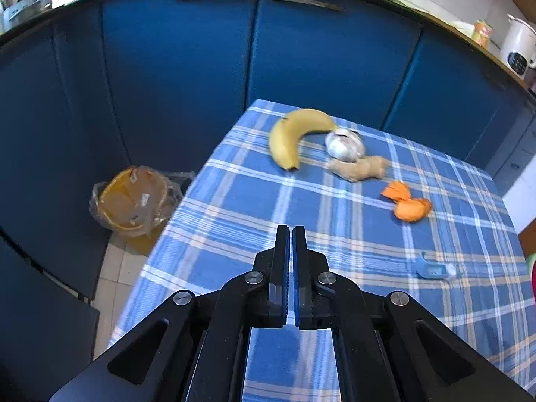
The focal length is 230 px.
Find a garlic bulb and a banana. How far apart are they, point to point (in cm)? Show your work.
Garlic bulb: pixel (344, 145), depth ~ 30.4 cm
Banana: pixel (297, 122), depth ~ 31.9 cm
Offset across the image ~ 7.2 cm
Depth offset = 31.9 - 30.4 = 1.5 cm
Straight-line distance = sqrt(offset across the image**2 + depth offset**2) = sqrt(7.2**2 + 1.5**2) = 7.4 cm
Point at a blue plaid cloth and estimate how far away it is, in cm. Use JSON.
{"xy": [230, 212], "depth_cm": 22.8}
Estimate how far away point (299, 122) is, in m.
0.32
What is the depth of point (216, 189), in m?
0.25
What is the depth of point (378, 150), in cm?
35.5
